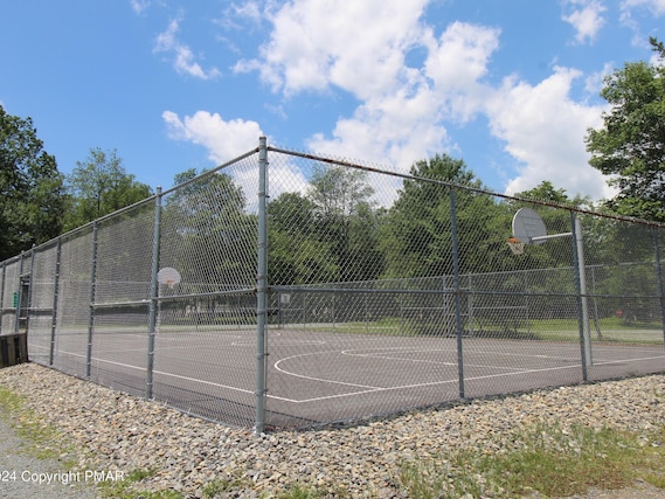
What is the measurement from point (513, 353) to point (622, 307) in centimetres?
277

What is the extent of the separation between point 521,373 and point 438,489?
677 centimetres

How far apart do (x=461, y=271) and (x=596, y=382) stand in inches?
117

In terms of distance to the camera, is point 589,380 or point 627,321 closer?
point 589,380

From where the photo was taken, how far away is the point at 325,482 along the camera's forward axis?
13.1ft

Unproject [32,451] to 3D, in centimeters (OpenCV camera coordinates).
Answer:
(-308, 207, 531)

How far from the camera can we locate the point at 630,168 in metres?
19.8

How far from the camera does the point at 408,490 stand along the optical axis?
3861 millimetres

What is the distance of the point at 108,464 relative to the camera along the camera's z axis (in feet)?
15.6

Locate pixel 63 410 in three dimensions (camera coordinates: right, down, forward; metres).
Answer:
(-3.64, 2.19, 7.00)

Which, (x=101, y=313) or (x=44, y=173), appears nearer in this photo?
(x=101, y=313)

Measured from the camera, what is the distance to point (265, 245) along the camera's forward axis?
5082 mm

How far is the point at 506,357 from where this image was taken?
12.7 meters

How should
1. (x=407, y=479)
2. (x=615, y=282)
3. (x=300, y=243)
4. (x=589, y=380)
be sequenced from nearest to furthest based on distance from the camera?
(x=407, y=479) < (x=300, y=243) < (x=589, y=380) < (x=615, y=282)

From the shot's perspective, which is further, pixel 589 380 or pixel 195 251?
pixel 589 380

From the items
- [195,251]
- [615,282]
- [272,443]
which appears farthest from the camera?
[615,282]

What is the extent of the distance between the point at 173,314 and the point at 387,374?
194 inches

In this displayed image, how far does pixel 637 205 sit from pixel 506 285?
31.7ft

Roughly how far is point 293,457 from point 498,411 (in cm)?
294

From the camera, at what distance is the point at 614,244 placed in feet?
38.5

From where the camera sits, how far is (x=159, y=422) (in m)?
5.98

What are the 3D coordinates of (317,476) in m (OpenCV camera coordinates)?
(-0.12, 1.82, 4.08)

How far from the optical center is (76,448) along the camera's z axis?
5308 mm
